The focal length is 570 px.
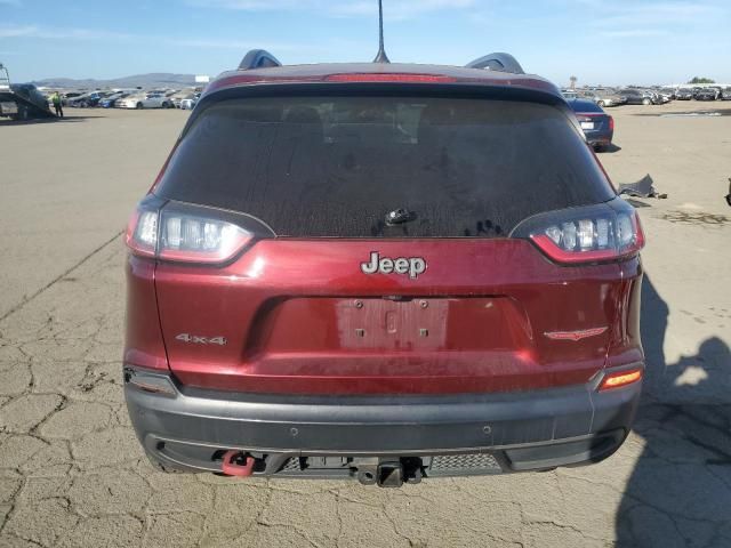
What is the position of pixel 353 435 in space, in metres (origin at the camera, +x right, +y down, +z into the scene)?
(-0.04, 0.54, 1.93)

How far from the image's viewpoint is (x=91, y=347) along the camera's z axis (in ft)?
13.3

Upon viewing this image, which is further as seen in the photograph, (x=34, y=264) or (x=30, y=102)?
(x=30, y=102)

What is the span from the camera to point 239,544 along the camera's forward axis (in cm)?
232

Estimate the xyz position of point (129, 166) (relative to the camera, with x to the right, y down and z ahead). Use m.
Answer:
(-5.81, -2.66, 14.15)

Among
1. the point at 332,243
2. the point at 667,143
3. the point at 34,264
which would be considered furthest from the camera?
the point at 667,143

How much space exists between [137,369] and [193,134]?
2.89 feet

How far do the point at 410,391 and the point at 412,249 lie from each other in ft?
1.60

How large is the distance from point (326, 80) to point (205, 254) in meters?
0.78

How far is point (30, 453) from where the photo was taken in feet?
9.42

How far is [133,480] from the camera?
8.79 feet

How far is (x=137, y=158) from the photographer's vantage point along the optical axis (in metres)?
15.9

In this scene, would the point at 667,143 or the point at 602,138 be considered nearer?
the point at 602,138

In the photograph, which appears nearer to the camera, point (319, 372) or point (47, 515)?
point (319, 372)

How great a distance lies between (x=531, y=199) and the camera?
1.96 m

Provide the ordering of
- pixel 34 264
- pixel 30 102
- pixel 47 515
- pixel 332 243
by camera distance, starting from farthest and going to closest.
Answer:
pixel 30 102 → pixel 34 264 → pixel 47 515 → pixel 332 243

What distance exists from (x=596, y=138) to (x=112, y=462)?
15.0m

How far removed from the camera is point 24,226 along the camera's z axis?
25.3 feet

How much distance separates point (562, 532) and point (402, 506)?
2.20 feet

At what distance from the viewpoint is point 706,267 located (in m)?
5.81

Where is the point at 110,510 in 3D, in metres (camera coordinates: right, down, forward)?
(-1.10, 1.02, 2.48)

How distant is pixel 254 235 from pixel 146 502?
1.45 metres

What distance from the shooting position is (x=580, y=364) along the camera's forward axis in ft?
6.54
